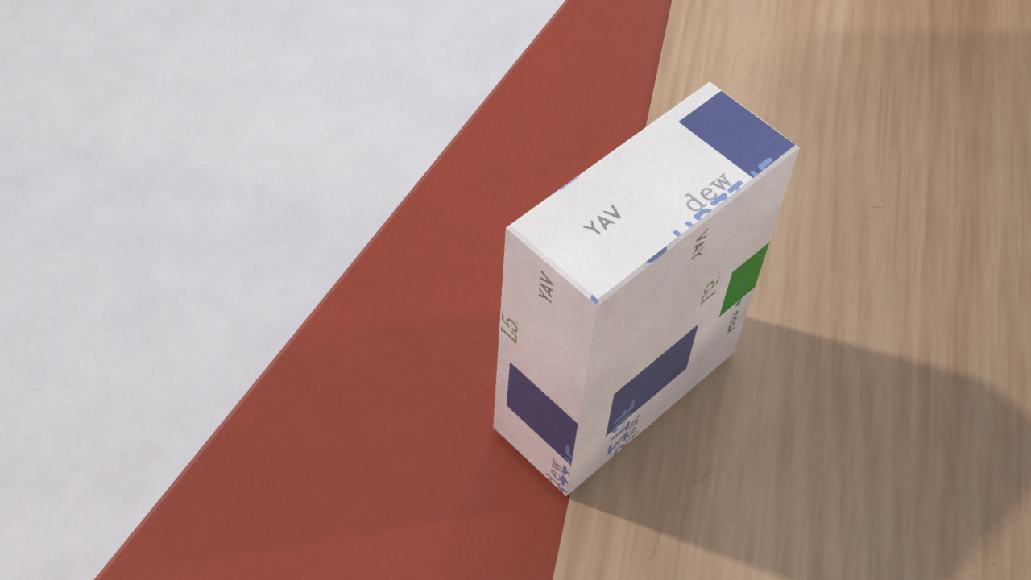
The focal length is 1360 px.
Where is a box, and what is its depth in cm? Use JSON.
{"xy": [634, 282], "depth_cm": 28.0}
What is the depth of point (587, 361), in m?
0.29
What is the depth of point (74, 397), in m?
1.18
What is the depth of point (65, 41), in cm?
143.0
